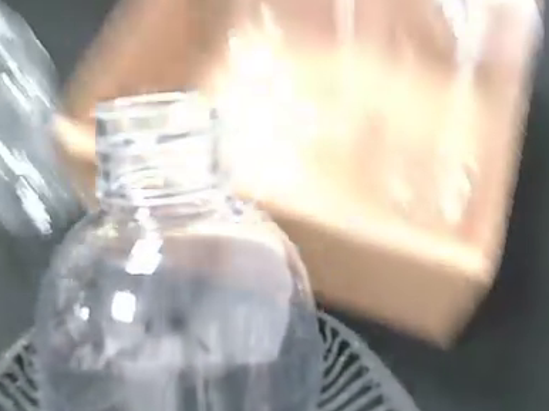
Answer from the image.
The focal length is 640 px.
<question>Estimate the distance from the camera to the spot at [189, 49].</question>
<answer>32.5 cm</answer>
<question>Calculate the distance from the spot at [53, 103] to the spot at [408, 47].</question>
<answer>17.5 cm</answer>
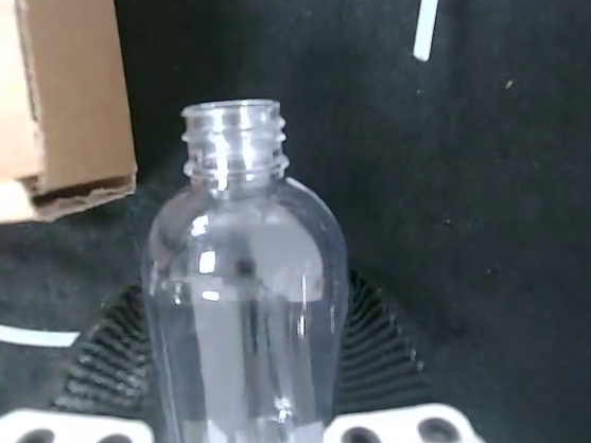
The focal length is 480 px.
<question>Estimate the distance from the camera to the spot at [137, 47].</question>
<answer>12.9 cm</answer>
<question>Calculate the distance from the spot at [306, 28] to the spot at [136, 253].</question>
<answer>7.9 cm</answer>
